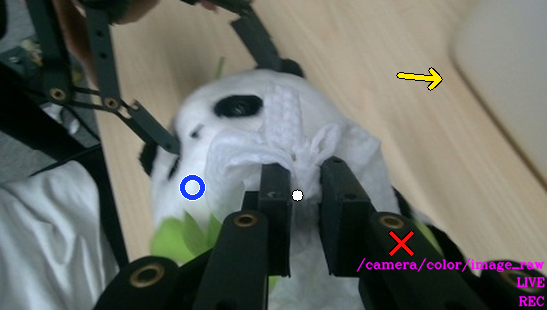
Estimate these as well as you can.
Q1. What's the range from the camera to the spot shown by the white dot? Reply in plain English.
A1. Close to 9.3 centimetres.

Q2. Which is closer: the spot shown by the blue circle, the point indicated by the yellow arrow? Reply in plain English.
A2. The spot shown by the blue circle is closer to the camera.

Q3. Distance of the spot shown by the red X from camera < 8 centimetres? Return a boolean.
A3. True

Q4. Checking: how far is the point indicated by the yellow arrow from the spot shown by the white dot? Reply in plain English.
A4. Best guess: 22.9 centimetres.

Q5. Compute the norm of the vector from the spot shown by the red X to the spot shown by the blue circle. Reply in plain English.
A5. About 9.9 centimetres.

